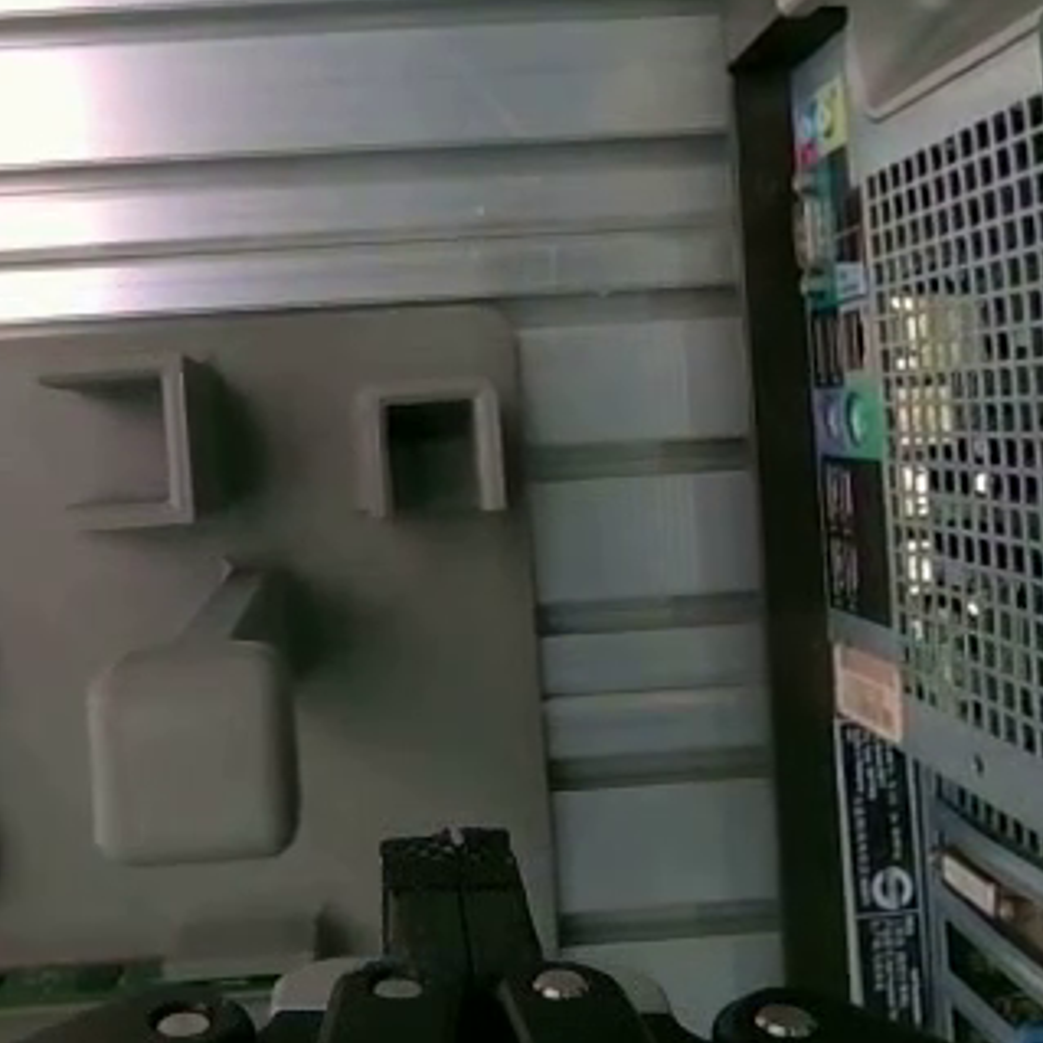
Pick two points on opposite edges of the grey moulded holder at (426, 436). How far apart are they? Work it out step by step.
Actual size ≈ 3.2 cm
Edge pixels: (357, 452), (500, 445)
Size in the image = √((500 − 357)² + (452 − 445)²) = 143 px
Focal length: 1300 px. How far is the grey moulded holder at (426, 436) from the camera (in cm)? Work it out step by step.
Depth = focal length × actual size / size in the image = 1300 × 3.2 / 143 = 29.1 cm
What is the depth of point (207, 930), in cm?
32.0
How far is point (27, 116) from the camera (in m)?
0.335
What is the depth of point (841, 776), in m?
0.315
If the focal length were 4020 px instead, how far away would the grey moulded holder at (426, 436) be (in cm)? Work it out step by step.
Depth = focal length × actual size / size in the image = 4020 × 3.2 / 143 = 90.0 cm
